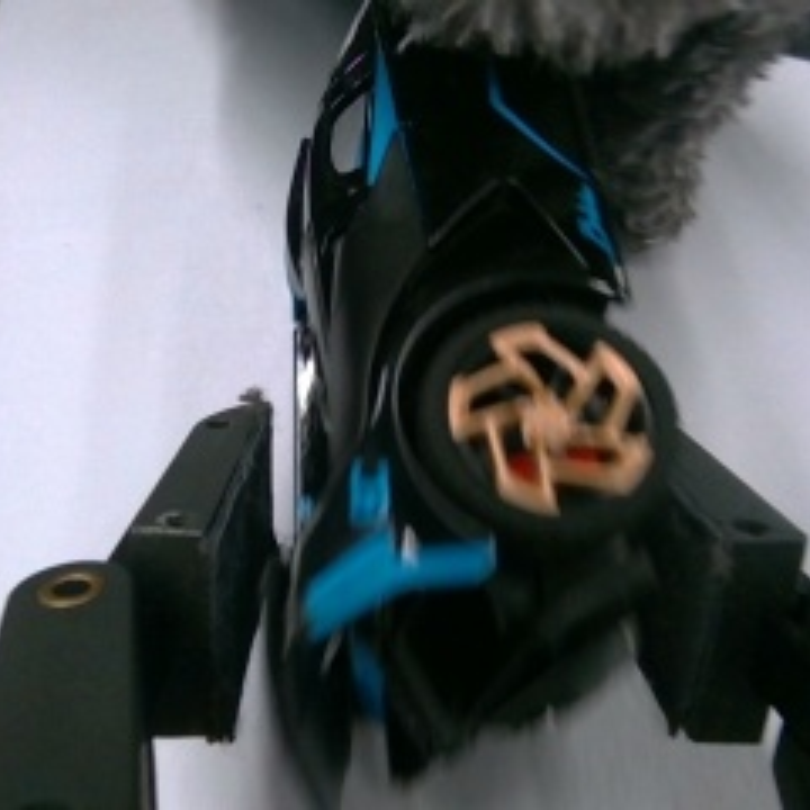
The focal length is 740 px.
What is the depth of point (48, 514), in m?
0.128
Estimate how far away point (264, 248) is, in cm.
15.4
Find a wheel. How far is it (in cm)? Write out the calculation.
Position in the image: (545, 410)
Endpoints: (452, 330), (636, 514)
Size in the image = √((636 - 452)² + (514 - 330)²) = 260 px
True size ≈ 1.9 cm
Distance = focal length × true size / size in the image = 740 × 1.9 / 260 = 5.4 cm
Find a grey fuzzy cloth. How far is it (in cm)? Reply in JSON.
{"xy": [659, 92], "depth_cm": 10.4}
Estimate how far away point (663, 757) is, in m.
0.106
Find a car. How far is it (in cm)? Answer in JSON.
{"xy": [484, 410], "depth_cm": 5.5}
